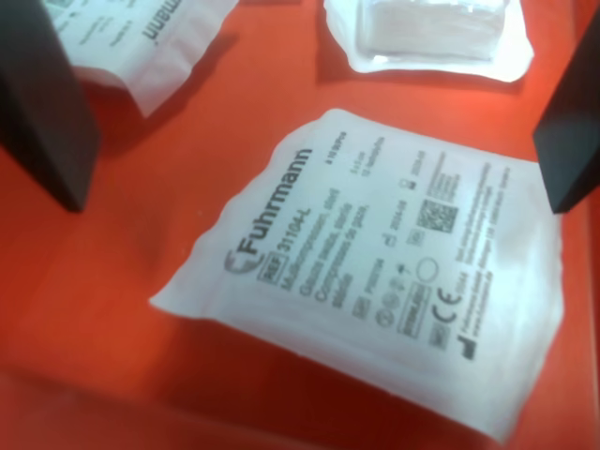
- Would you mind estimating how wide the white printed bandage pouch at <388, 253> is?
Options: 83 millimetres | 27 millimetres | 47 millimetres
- 83 millimetres
